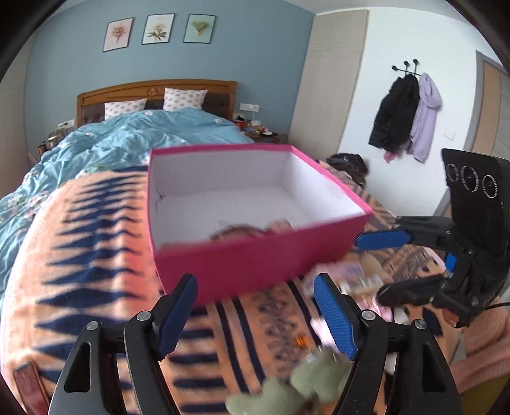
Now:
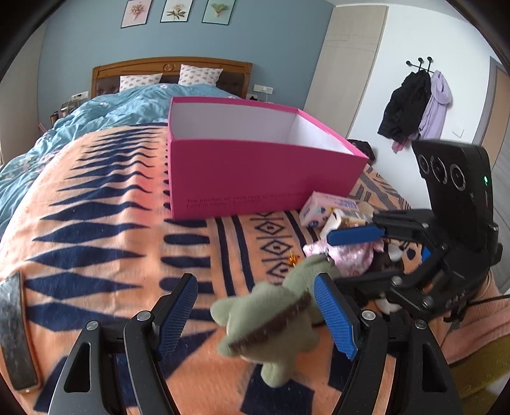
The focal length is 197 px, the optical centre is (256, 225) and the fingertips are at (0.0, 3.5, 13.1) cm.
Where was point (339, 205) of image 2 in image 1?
[344, 275]
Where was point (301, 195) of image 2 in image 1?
[302, 263]
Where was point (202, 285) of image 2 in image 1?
[213, 381]
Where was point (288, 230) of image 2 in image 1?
[292, 306]
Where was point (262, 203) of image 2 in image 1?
[262, 278]
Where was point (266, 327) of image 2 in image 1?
out of view
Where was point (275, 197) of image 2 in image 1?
[275, 272]
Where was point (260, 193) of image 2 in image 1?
[260, 275]
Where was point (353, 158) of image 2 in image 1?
[356, 216]
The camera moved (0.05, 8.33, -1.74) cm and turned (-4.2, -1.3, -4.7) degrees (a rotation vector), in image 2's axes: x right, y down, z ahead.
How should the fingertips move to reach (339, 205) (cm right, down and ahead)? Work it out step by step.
Same point in image 1: (344, 275)
Lens distortion: too large to triangulate
Depth by eye ≈ 24.4 cm
Right of the camera ≈ 11.0 cm
Down from the camera ≈ -2.6 cm
From the fingertips = (right, down, depth) − fingertips = (11.0, -2.6, 24.4) − (0.0, 3.5, 13.1) = (11.0, -6.1, 11.3) cm
If I closed now, would that point be between the fingertips? no
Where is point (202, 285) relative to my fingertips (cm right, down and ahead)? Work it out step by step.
Same point in image 1: (213, 381)
Lens distortion: too large to triangulate
Depth by eye ≈ 17.9 cm
Right of the camera ≈ -5.3 cm
Down from the camera ≈ 5.9 cm
From the fingertips = (right, down, depth) − fingertips = (-5.3, 5.9, 17.9) − (0.0, 3.5, 13.1) = (-5.3, 2.4, 4.8) cm
If I closed now, would that point be between the fingertips? no
